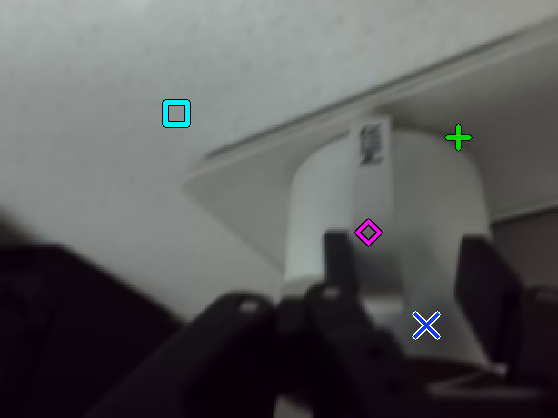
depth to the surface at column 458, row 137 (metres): 0.22
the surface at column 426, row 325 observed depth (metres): 0.17
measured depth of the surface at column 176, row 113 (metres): 0.26
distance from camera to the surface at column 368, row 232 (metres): 0.17
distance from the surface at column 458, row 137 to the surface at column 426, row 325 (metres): 0.09
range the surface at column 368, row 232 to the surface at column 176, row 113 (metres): 0.12
